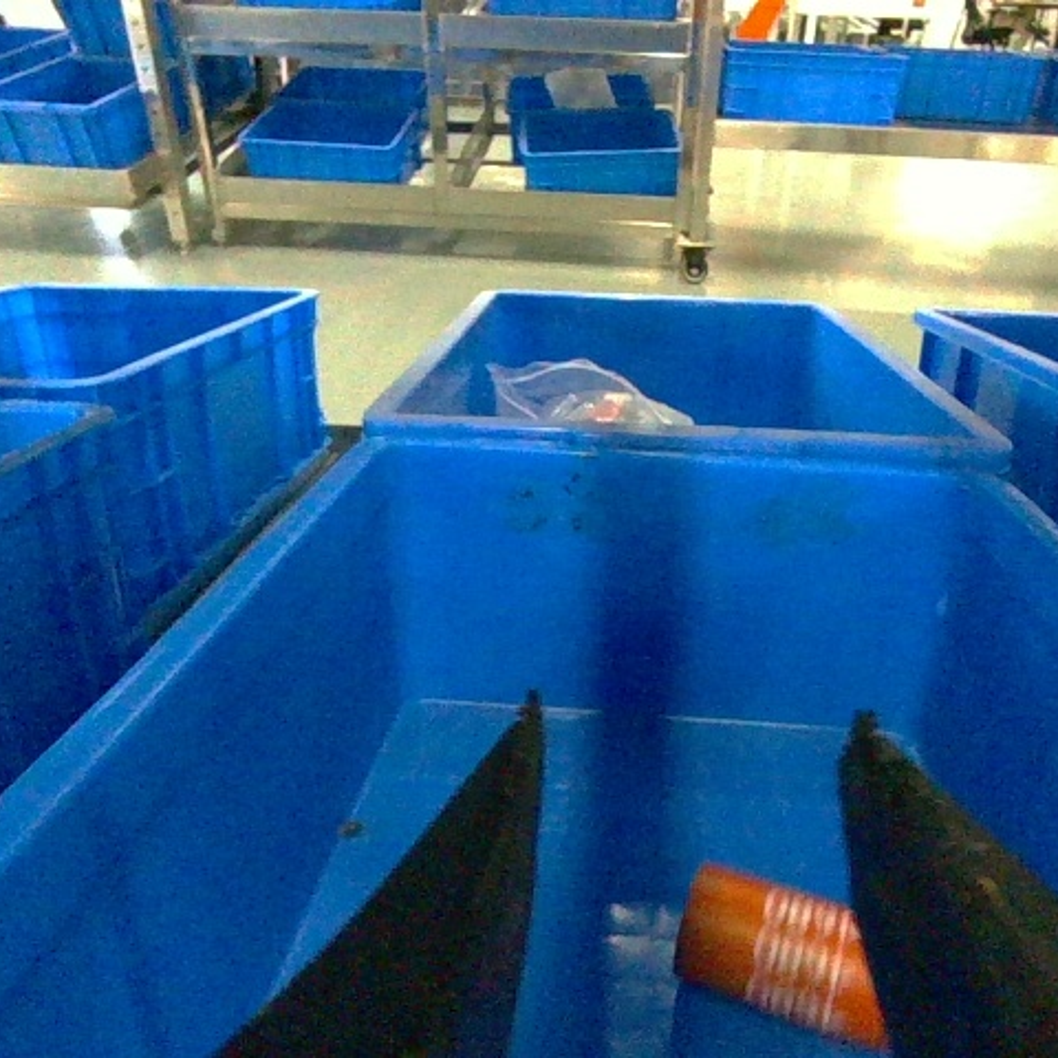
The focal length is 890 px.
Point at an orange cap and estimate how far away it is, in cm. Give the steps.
Location: (787, 951)
Edges: (771, 1012), (815, 896)
Apparent span = sqrt((815 - 771)**2 + (1012 - 896)**2) = 124 px
Real span ~ 4.4 cm
Distance from the camera = focal length * real span / apparent span = 890 * 4.4 / 124 = 31.6 cm
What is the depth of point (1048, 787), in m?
0.34
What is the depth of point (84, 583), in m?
0.47
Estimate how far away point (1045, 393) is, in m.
0.62
